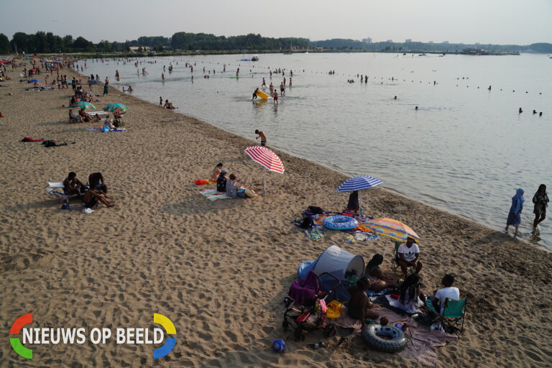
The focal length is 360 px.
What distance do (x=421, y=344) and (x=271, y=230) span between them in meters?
5.05

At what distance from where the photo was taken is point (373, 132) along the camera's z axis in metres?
26.9

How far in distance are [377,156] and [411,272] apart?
1349cm

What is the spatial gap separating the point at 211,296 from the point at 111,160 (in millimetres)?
11040

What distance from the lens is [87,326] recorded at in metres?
6.29

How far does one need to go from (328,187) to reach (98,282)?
9.21m

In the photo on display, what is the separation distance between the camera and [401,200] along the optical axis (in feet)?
45.8

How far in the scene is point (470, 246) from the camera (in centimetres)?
1019

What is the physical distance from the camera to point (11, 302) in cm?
678

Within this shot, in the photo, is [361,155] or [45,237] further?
[361,155]

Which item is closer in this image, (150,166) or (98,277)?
(98,277)

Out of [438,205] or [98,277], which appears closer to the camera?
[98,277]

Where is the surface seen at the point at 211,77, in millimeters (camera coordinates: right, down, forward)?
(-12396, -20429, 70000)

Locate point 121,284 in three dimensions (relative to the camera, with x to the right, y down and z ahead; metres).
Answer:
(-3.17, 2.06, 7.48)

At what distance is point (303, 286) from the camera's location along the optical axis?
6941 mm

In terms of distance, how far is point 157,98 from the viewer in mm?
41750

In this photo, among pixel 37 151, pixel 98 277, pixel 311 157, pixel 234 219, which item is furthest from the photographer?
pixel 311 157

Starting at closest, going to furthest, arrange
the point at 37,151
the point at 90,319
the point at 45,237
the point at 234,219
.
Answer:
the point at 90,319
the point at 45,237
the point at 234,219
the point at 37,151

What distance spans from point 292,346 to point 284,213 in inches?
223

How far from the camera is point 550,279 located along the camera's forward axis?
28.2 feet

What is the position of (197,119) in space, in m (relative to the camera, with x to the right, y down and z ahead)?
(-6.33, -5.17, 29.22)

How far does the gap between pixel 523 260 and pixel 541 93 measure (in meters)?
56.8

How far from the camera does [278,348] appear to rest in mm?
5914
